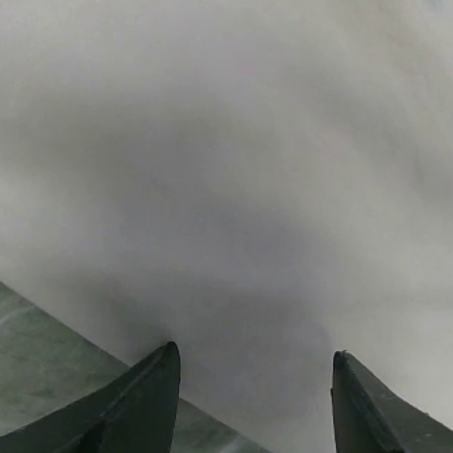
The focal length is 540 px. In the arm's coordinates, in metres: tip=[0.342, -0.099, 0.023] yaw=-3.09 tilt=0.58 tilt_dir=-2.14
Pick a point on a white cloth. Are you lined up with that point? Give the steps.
White cloth: pixel (435, 171)
Spot straight below the gripper: (241, 341)
Offset right in the image ≈ 0.059 m
Offset up in the image ≈ 0.048 m
Image right, in the arm's axes = (cos(yaw), sin(yaw)) = (cos(-3.09), sin(-3.09)) = (-0.999, -0.052)
Image up, in the arm's axes = (-sin(yaw), cos(yaw)) = (0.052, -0.999)
Move = offset right · image right + offset up · image up = 0.059 · (-0.999, -0.052) + 0.048 · (0.052, -0.999) = (-0.056, -0.051) m
New position = tip + move = (0.342, -0.099) + (-0.056, -0.051) = (0.286, -0.150) m
Distance to move = √((-0.056)² + (-0.051)²) = 0.076 m
Lined up (within 0.02 m)? 0.076 ≥ 0.02, so no
